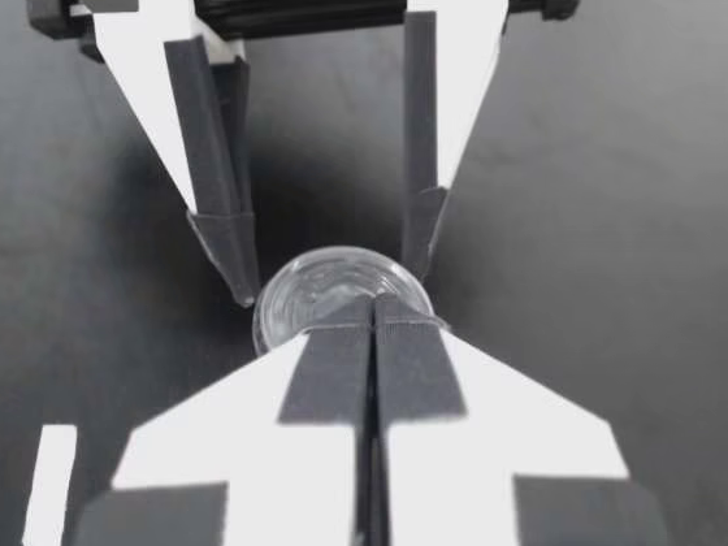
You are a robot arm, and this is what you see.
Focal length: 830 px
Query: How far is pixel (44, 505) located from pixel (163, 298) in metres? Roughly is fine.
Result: 0.06
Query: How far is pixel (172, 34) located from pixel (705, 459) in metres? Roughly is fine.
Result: 0.18
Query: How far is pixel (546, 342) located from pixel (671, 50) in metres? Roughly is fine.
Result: 0.15
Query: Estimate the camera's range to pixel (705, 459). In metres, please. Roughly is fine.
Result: 0.23
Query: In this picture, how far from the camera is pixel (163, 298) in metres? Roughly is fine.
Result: 0.24
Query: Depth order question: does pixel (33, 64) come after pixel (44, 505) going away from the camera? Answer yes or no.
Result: Yes.
